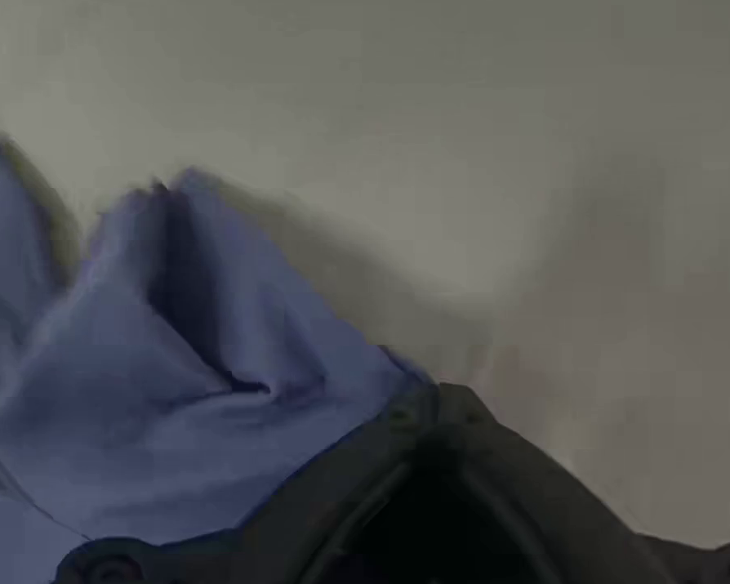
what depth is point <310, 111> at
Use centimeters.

Somewhere near 21.7 centimeters.

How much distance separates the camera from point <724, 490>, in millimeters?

That's 145 millimeters.

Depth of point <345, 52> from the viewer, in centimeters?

Approximately 22.8 centimeters.

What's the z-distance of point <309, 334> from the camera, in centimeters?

Close to 18.1 centimeters.

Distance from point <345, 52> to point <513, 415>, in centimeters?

It's about 19.8 centimeters.

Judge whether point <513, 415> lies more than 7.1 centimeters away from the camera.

yep

